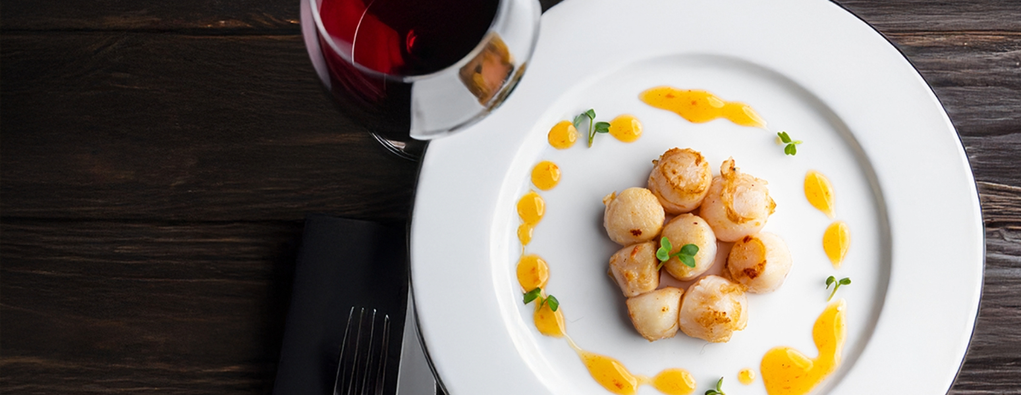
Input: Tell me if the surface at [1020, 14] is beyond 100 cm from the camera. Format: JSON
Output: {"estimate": false}
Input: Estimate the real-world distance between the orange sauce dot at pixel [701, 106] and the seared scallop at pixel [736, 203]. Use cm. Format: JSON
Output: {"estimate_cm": 6.4}
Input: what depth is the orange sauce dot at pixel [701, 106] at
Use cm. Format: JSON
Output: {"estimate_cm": 43.5}
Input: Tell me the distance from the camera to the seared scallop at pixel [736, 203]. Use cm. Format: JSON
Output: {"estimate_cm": 39.9}
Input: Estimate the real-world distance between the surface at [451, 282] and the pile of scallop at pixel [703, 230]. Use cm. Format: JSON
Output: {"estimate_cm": 12.8}
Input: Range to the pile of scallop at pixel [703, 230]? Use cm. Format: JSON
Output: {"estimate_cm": 39.9}
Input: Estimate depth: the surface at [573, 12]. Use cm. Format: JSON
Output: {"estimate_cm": 42.0}
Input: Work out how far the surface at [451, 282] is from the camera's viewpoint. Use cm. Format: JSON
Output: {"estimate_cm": 40.6}
